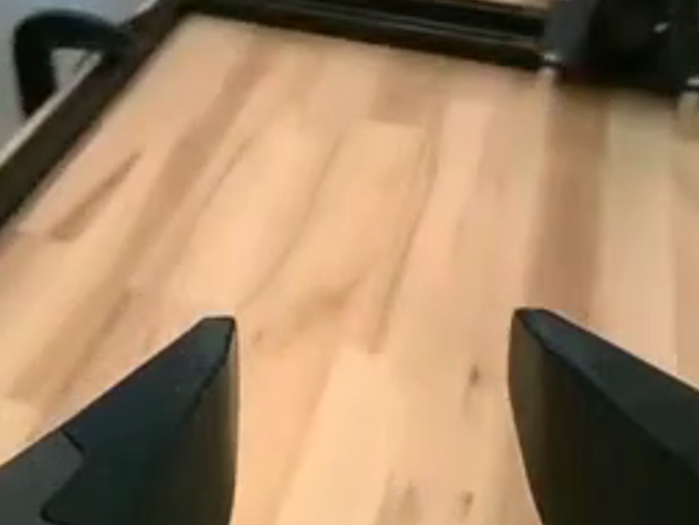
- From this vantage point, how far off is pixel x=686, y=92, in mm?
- 700 millimetres
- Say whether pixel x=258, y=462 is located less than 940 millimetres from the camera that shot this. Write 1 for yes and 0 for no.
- 1
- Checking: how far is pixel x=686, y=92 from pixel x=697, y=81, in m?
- 0.011 metres
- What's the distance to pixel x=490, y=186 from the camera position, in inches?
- 24.4 inches
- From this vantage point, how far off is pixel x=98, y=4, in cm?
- 256.2 centimetres
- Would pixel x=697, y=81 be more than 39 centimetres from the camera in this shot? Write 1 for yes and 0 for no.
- 1
